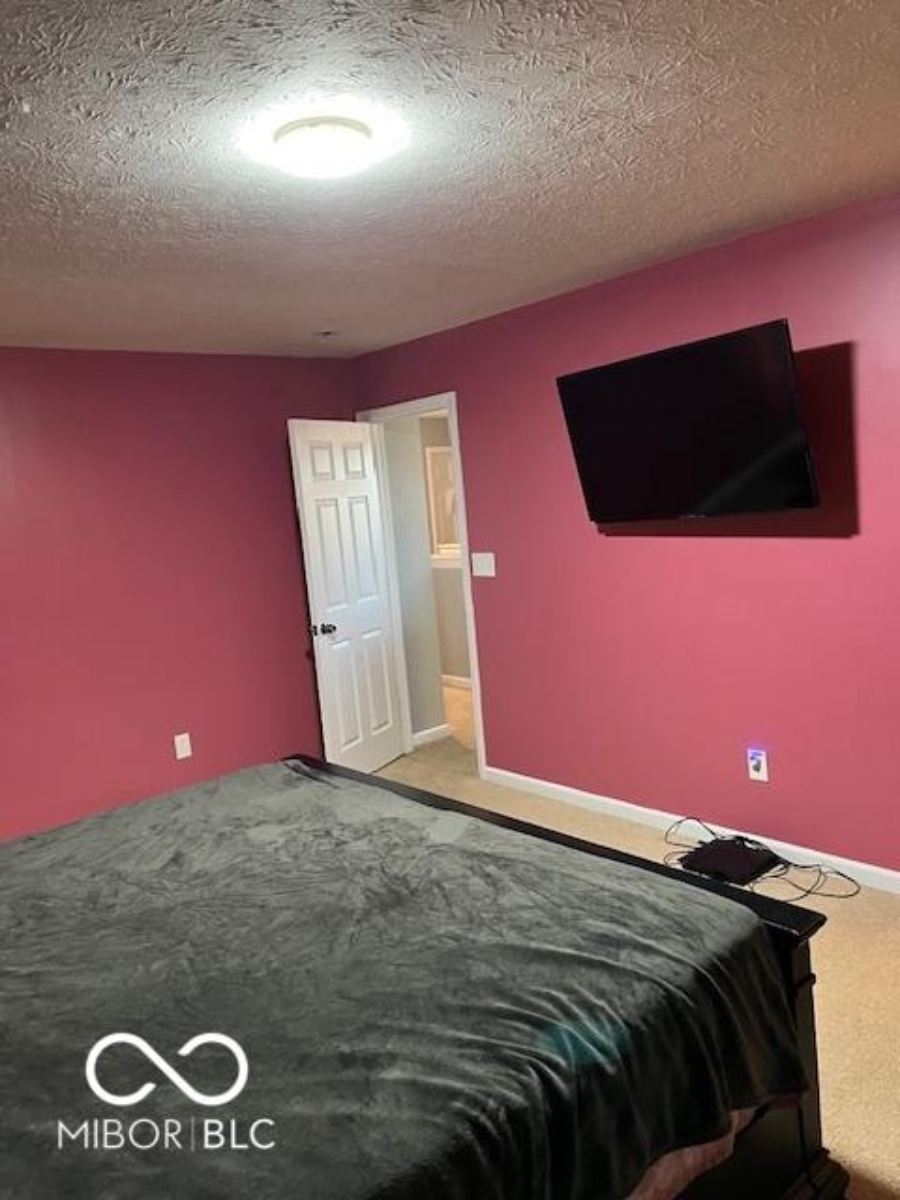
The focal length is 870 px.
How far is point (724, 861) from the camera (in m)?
3.30
